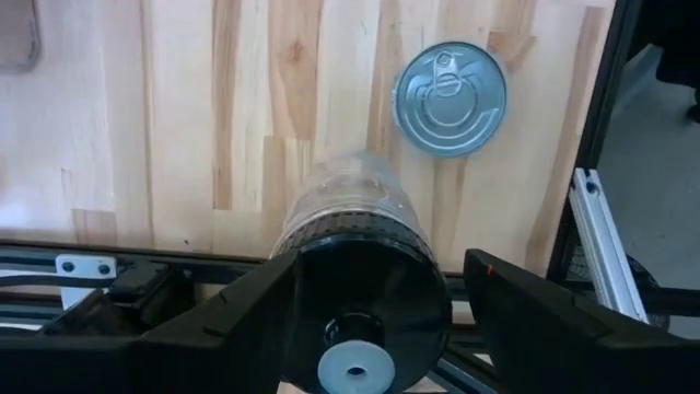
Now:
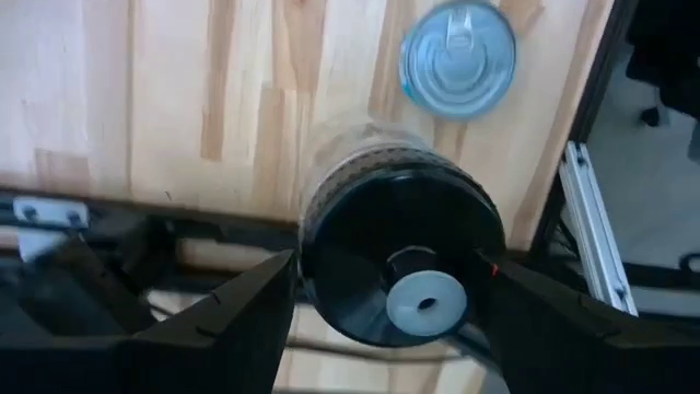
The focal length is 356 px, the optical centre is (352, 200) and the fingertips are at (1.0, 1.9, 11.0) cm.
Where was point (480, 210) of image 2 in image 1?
[425, 279]
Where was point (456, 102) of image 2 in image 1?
[450, 140]
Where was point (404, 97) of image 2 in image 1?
[399, 137]
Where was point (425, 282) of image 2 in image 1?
[352, 352]
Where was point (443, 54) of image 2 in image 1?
[432, 95]
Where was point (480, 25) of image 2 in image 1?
[467, 65]
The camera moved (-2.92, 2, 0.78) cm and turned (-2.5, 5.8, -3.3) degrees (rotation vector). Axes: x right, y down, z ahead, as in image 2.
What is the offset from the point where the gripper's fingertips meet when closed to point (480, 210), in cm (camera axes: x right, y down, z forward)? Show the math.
Same point in image 1: (425, 279)
Lens distortion: small
With the camera's turn undone = (425, 279) rotated by (2.5, -5.8, 3.3) degrees = (384, 265)
Disparity in x = 384 - 480 = -96 px
Pixels from centre = 384 - 352 = 32 px
Depth = (focal length * move right - pixels from centre * move ahead) / disparity = (356 * (-2.92) - 32 * 0.78) / (-96) = (-1039.52 - 24.96) / (-96) = -1064.48 / (-96) = 11.1 cm
Right of the camera = (x - centre x) * depth / focal length = (480 - 352) * 11.1 / 356 = 4.0 cm
Down from the camera = (y - centre y) * depth / focal length = (210 - 200) * 11.1 / 356 = 0.3 cm
From the fingertips = (right, down, depth) - fingertips = (4.0, 0.3, 11.1) - (1.0, 1.9, 11.0) = (3.0, -1.6, 0.1) cm
If I closed now, would that point be between the fingertips? maybe
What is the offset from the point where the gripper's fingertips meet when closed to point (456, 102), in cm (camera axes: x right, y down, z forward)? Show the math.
Same point in image 1: (450, 140)
Lens distortion: small
With the camera's turn undone = (450, 140) rotated by (2.5, -5.8, 3.3) degrees = (416, 130)
Disparity in x = 416 - 456 = -40 px
Pixels from centre = 416 - 352 = 64 px
Depth = (focal length * move right - pixels from centre * move ahead) / disparity = (356 * (-2.92) - 64 * 0.78) / (-40) = (-1039.52 - 49.92) / (-40) = -1089.44 / (-40) = 27.2 cm
Right of the camera = (x - centre x) * depth / focal length = (456 - 352) * 27.2 / 356 = 7.9 cm
Down from the camera = (y - centre y) * depth / focal length = (102 - 200) * 27.2 / 356 = -7.5 cm
From the fingertips = (right, down, depth) - fingertips = (7.9, -7.5, 27.2) - (1.0, 1.9, 11.0) = (6.9, -9.4, 16.2) cm
If I closed now, would that point be between the fingertips? no
